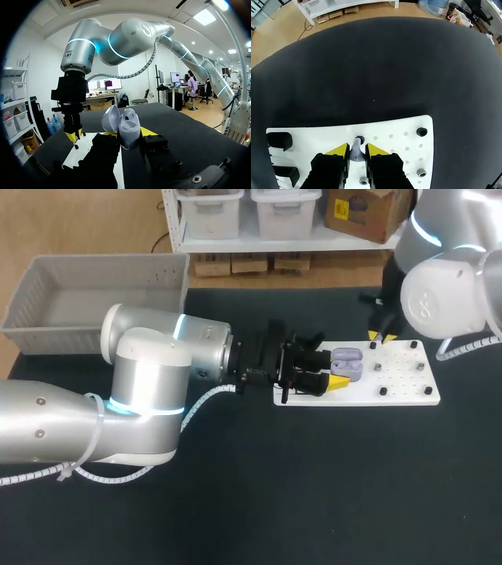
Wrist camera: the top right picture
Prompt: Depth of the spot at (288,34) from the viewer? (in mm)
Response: 1178 millimetres.

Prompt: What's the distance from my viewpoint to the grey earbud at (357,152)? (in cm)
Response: The grey earbud at (357,152) sits about 9 centimetres away.

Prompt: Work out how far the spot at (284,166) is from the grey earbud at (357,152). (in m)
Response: Looks like 0.15 metres.

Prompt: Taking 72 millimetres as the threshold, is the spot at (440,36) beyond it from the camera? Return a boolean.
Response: True

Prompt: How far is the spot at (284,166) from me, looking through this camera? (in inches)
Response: Looks like 4 inches.

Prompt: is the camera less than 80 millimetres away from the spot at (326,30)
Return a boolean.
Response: False

